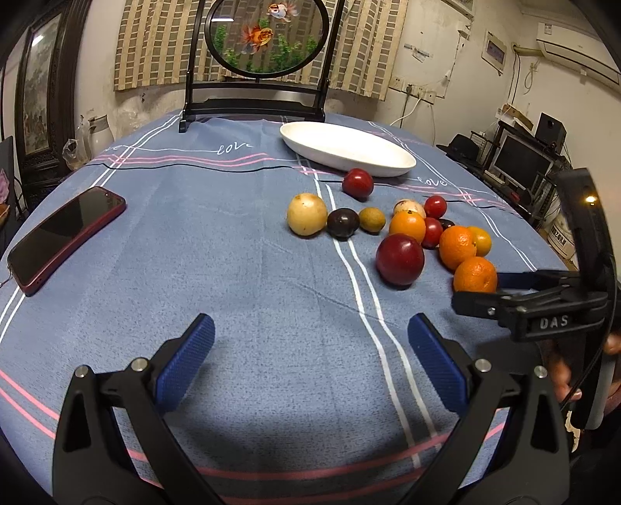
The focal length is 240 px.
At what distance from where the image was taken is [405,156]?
419 mm

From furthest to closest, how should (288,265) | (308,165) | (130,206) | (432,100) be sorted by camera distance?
(432,100)
(308,165)
(130,206)
(288,265)

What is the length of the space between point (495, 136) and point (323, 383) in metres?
1.903

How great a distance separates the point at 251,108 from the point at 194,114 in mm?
145

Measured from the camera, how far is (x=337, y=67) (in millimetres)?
917

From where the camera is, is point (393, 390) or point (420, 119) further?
point (420, 119)

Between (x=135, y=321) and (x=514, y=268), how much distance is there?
0.410 meters

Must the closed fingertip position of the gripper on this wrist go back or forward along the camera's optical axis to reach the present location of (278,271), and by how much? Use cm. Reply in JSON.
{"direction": "forward", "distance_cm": 4.1}

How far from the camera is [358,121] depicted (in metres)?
0.705

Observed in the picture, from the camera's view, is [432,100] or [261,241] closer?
[261,241]

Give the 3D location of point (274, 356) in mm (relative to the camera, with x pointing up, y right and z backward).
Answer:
(-60, -19, -120)

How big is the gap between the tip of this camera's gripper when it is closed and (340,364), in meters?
0.037

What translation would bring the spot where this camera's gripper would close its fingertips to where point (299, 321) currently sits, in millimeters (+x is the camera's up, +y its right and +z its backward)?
(-11, -7, -11)

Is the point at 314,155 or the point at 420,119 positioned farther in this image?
the point at 420,119

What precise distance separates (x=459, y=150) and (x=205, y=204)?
1.446 m

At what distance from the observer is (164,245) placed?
17.1cm

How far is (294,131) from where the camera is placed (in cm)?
42.4

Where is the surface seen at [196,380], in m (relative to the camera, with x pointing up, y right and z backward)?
(-0.070, -0.059, -0.100)

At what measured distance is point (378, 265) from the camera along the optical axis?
18.1cm

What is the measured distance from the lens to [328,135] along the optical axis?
18.58 inches

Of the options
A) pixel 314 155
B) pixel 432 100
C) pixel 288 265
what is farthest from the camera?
pixel 432 100

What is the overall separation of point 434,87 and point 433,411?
1614 mm

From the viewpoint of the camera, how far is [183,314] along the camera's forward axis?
0.130m

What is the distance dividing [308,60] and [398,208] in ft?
1.549

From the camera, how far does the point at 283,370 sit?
0.114 meters

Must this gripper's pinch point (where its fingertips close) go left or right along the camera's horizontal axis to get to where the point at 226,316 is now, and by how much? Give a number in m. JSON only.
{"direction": "left", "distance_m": 0.051}

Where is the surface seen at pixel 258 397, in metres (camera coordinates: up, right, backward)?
(-0.075, -0.026, -0.100)
